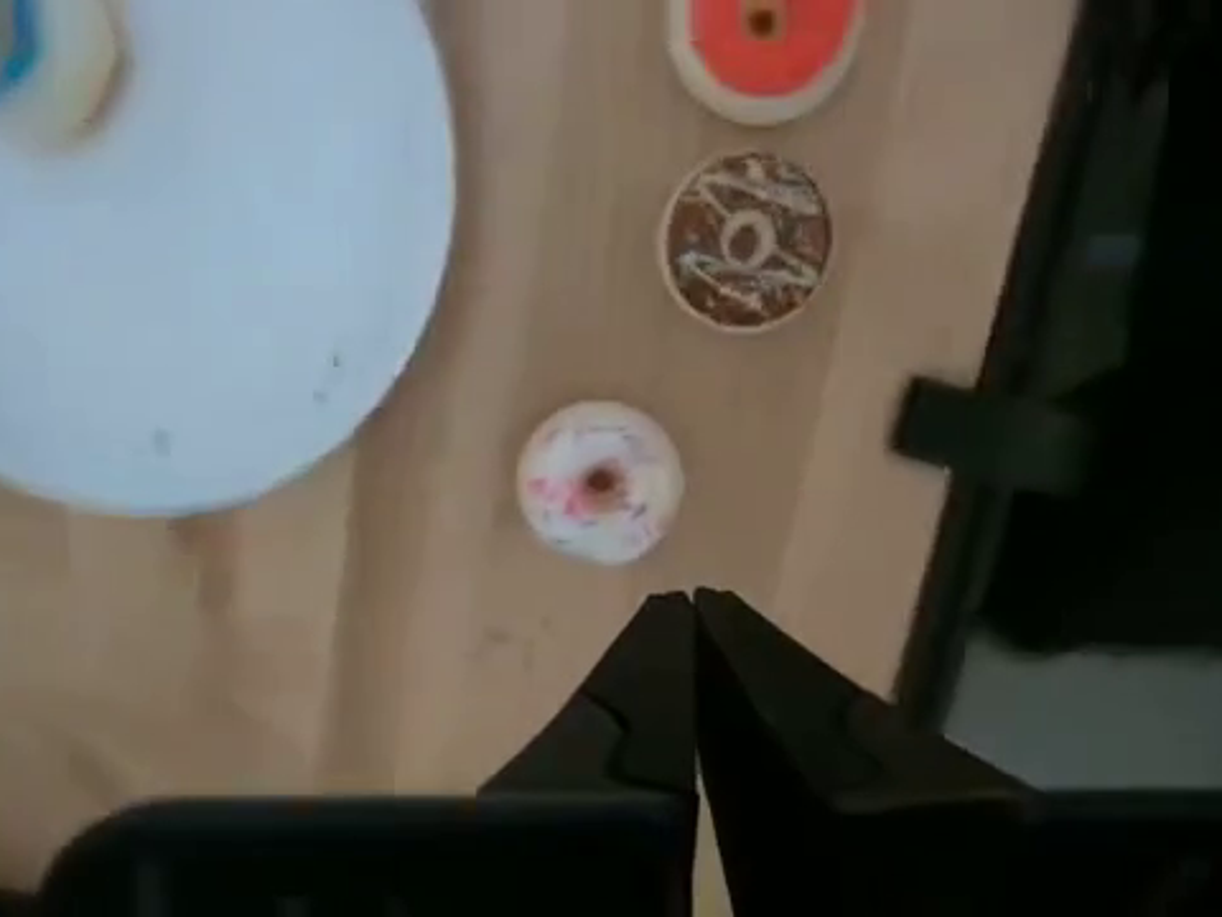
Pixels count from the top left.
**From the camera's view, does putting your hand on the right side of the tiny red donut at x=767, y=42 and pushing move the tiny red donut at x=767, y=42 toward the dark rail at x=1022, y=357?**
No.

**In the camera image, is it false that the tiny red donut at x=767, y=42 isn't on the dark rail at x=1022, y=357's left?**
Yes.

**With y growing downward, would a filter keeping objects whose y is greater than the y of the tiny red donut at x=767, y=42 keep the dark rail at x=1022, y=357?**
Yes.

